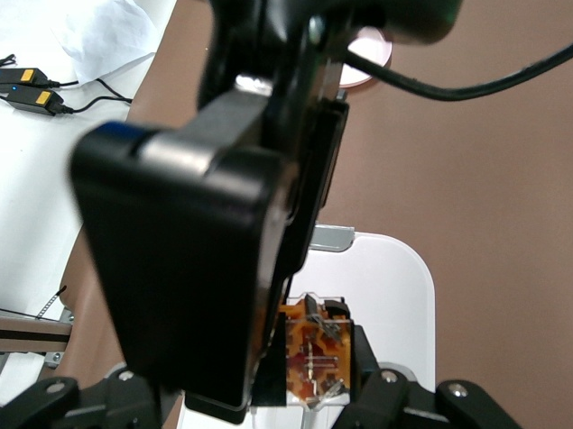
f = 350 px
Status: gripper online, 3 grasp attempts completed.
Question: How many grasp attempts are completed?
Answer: 3 attempts

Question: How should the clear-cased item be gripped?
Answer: Gently, by its sides.

Question: The point at (316, 354) closer than 10 inches to the lens?
Answer: yes

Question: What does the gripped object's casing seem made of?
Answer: It seems to be made of clear plastic.

Question: I'm wondering how far point (78, 74) is from the point at (316, 354). No need to be exact.
Answer: That's roughly 34 inches.

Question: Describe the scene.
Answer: A black robot gripper holds a small transparent item with orange and metal parts inside, above a white rounded tray or lid. The surface beneath is brown, with a white area on the left holding some black cables and a crumpled whitish sheet. A black cable also runs across the top right.

